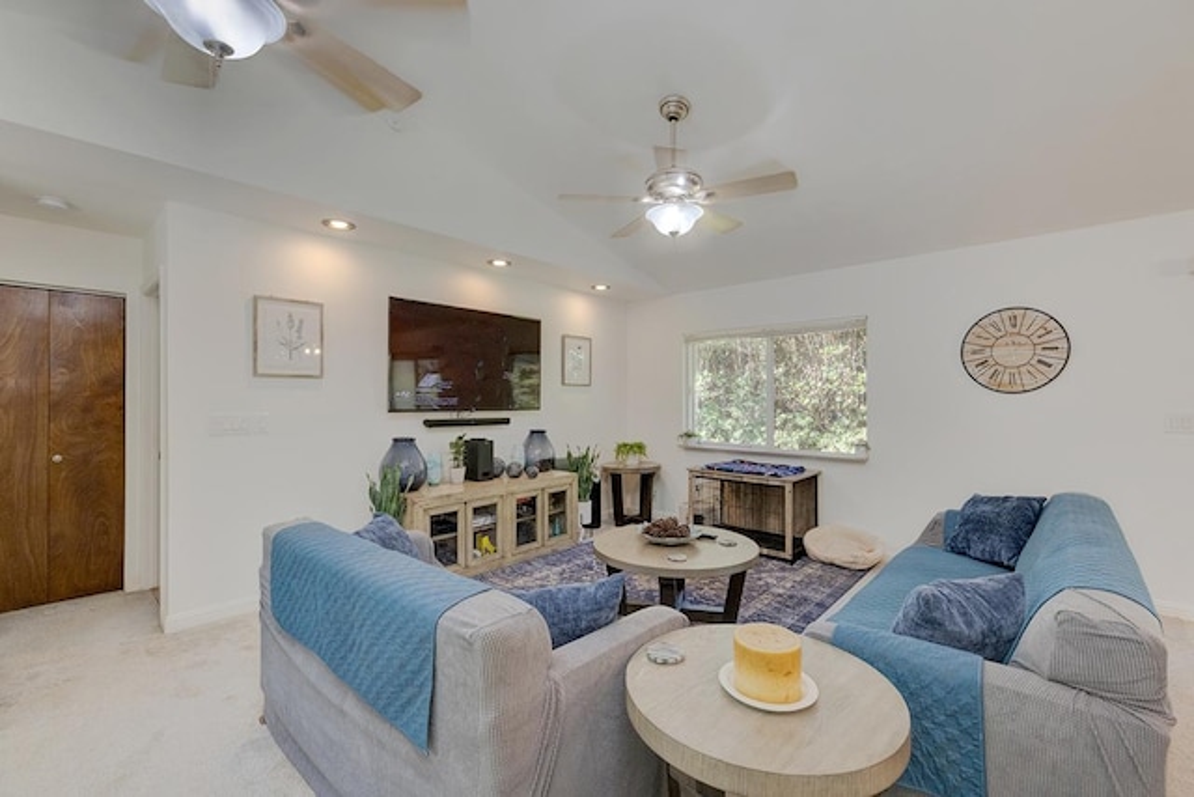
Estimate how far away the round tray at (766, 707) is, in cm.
120.8
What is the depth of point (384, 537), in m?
2.012
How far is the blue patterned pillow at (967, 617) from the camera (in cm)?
147.4
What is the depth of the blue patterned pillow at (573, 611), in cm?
149.4
